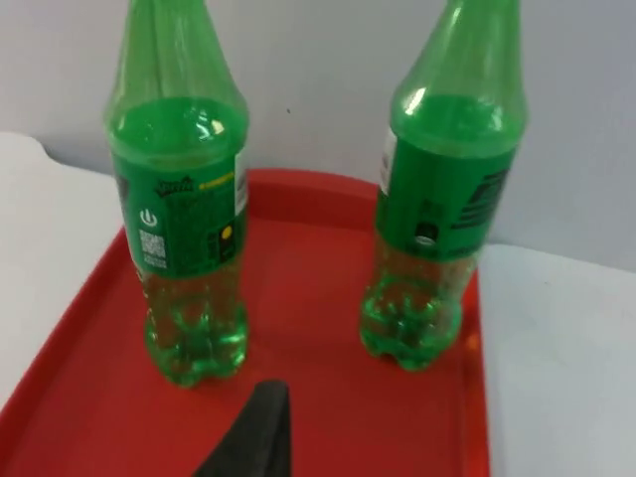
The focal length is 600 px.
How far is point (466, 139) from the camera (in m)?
0.261
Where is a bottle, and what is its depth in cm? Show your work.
Pixel: (175, 121)
Endpoints: (119, 193), (246, 193)
Span in pixels = 246 - 119 = 127 px
Physical span ≈ 5.6 cm
Distance = focal length · physical span / span in pixels = 600 · 5.6 / 127 = 26.5 cm
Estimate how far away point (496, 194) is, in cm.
28.5
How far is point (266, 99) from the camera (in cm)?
45.5
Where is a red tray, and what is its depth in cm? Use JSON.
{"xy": [91, 411], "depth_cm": 33.5}
